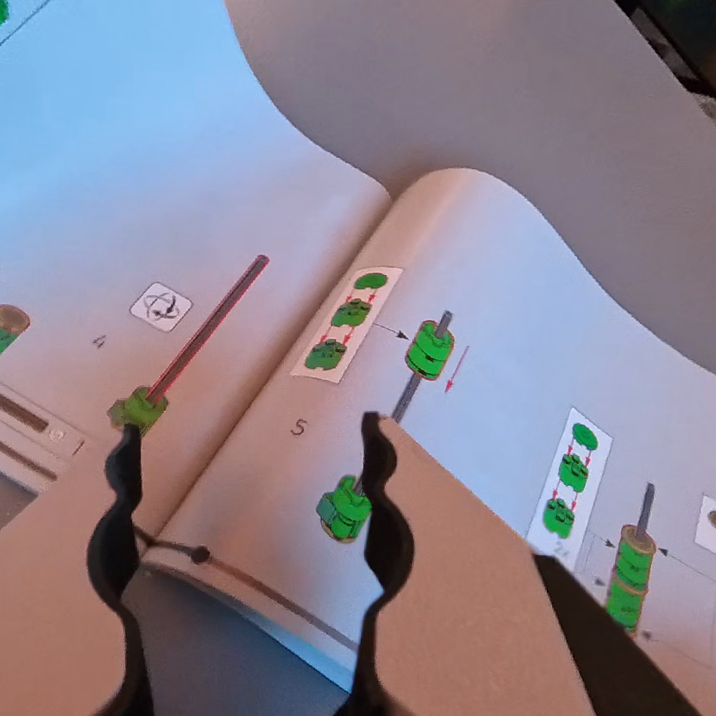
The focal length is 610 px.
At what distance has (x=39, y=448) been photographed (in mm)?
164

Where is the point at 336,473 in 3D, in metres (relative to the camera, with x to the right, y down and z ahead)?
(-0.007, 0.033, 0.167)

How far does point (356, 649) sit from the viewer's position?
5.77 inches

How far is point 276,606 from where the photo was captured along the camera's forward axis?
0.143 meters

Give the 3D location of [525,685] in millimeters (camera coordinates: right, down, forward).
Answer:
(20, 40, 71)

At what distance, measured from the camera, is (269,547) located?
151 millimetres

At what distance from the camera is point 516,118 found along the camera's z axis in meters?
0.321

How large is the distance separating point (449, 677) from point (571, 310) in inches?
7.73

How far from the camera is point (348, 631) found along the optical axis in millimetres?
149

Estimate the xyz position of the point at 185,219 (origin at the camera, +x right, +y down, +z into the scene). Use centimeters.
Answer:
(-6.4, -4.8, 22.8)

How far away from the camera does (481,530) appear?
9.9 centimetres

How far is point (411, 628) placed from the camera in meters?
0.077

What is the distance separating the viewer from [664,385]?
25.4 cm
